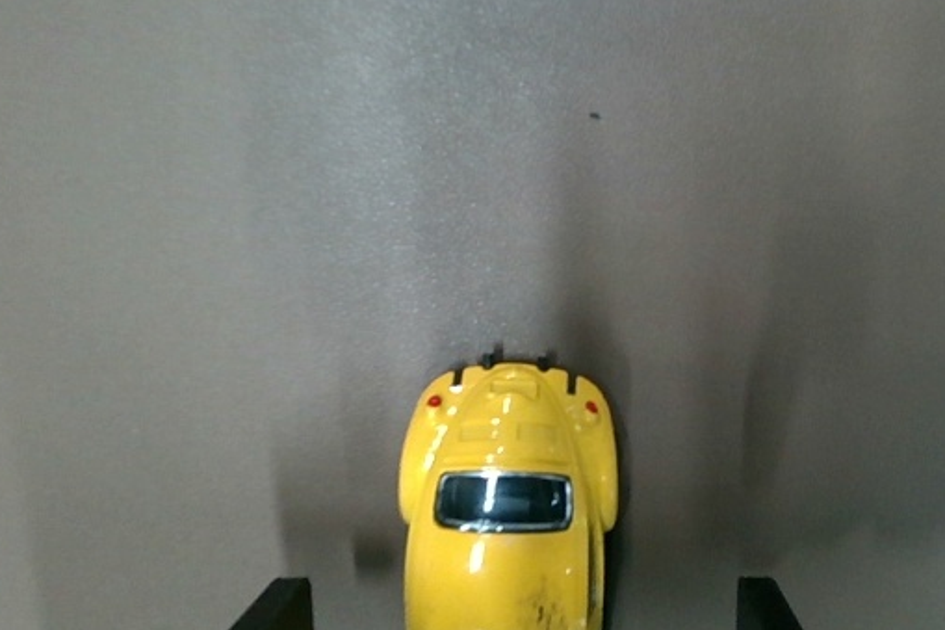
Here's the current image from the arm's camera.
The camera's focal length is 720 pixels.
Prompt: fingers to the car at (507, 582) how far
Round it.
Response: The gap is 3 centimetres.

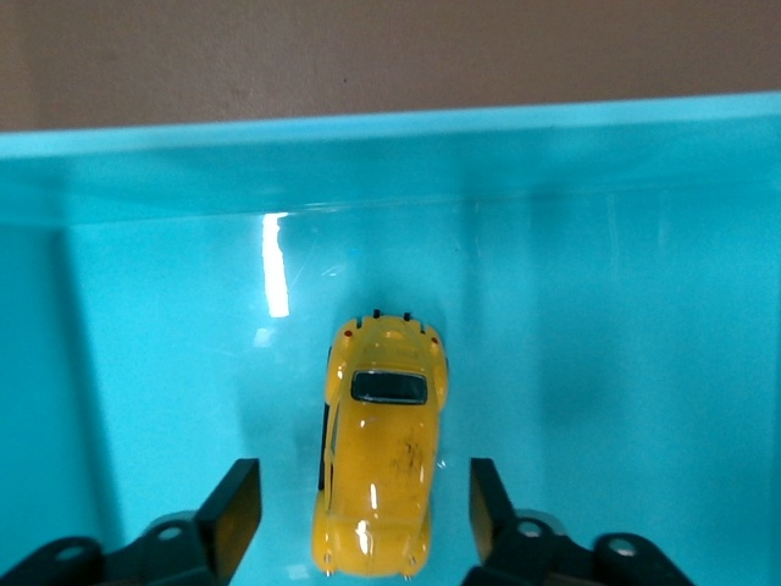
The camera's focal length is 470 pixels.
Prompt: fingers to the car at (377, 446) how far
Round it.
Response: The gap is 2 centimetres.

